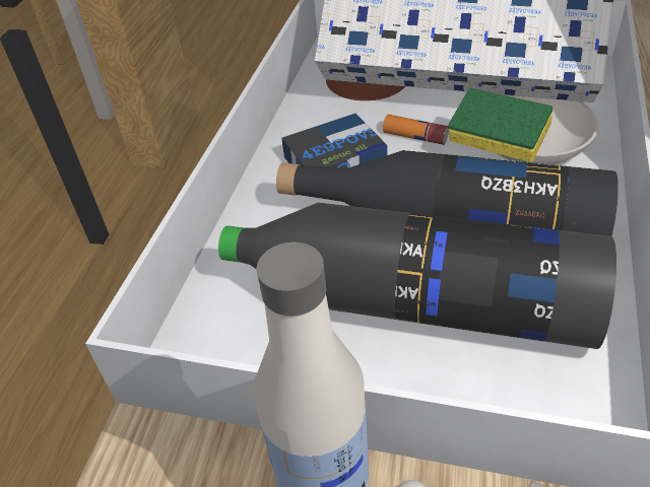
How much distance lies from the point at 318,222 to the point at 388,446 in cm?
17.6

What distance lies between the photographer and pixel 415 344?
545mm

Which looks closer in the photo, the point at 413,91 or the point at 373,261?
the point at 373,261

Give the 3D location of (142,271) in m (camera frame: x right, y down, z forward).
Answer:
(-0.143, 0.022, 0.535)

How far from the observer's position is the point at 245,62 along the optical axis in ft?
8.957

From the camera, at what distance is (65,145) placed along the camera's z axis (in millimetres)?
1772

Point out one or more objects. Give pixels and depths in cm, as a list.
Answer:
- bottle (308, 378): 33.0 cm
- box (334, 144): 70.3 cm
- sponge (501, 124): 65.2 cm

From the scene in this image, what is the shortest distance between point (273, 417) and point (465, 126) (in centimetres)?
40.9

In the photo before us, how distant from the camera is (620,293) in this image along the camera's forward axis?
1.861 ft

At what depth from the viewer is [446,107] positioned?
2.585 feet

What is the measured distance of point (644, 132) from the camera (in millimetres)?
609

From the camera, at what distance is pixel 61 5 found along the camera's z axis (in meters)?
2.192

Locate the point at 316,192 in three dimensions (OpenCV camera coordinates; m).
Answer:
(-0.008, -0.048, 0.633)

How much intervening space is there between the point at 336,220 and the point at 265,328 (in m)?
0.115

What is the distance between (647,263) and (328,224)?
260 mm

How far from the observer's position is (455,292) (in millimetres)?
497
